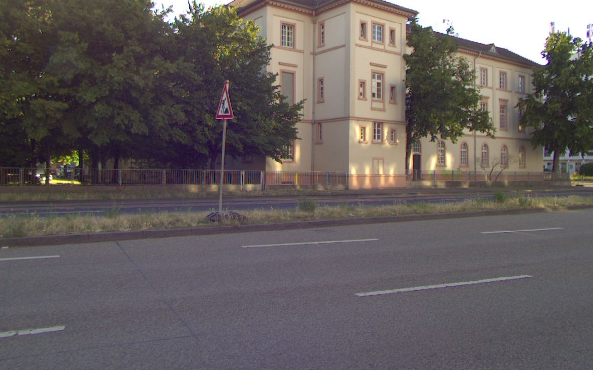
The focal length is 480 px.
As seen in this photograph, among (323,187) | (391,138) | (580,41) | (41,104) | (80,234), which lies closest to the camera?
(80,234)

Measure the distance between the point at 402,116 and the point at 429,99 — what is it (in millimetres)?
4825

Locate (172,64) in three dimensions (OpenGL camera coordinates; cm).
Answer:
(-588, 552, -2220)

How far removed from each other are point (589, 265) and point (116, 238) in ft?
25.0

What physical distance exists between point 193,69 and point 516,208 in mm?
18894

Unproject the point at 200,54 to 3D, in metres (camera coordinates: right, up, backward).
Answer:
(-5.32, 6.97, -26.03)

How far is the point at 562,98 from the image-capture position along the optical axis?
5204 cm

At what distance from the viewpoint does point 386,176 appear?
119 feet

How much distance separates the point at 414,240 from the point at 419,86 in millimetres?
26511

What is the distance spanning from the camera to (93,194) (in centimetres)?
2107

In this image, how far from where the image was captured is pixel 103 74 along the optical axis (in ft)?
69.0

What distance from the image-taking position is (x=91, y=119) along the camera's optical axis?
2038 centimetres

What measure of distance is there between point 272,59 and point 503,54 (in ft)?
97.5

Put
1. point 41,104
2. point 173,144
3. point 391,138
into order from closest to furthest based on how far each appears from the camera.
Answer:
point 41,104 < point 173,144 < point 391,138

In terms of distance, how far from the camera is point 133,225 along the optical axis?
896 centimetres

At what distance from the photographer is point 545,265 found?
7.66 meters

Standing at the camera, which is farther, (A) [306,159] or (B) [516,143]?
(B) [516,143]

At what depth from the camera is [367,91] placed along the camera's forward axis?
3490 centimetres

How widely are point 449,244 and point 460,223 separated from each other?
3.36m

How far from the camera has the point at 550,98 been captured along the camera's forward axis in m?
51.8

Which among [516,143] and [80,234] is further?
[516,143]

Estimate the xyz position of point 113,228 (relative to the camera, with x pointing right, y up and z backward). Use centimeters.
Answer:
(-336, -78, -859)
